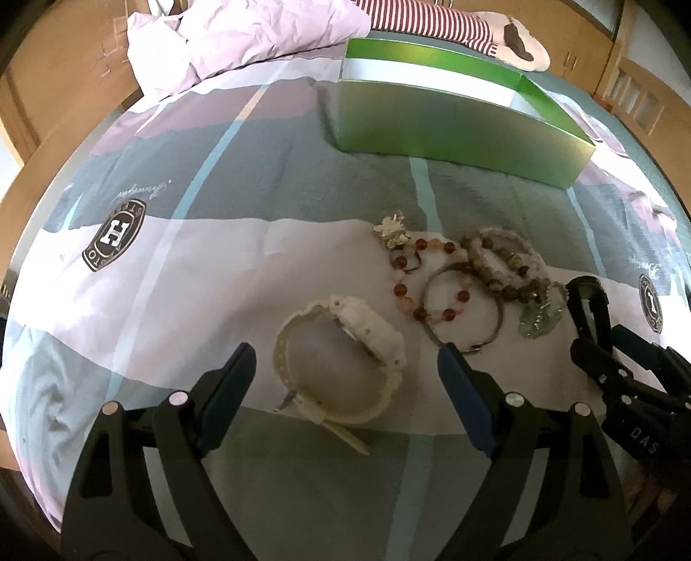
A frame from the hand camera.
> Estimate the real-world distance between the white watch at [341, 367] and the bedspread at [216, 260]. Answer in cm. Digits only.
11
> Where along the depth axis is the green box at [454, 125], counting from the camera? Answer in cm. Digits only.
18
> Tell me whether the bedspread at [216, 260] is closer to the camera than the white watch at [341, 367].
no
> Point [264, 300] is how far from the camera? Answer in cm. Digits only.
15
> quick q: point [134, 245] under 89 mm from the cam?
no
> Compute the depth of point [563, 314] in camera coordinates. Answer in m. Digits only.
0.15
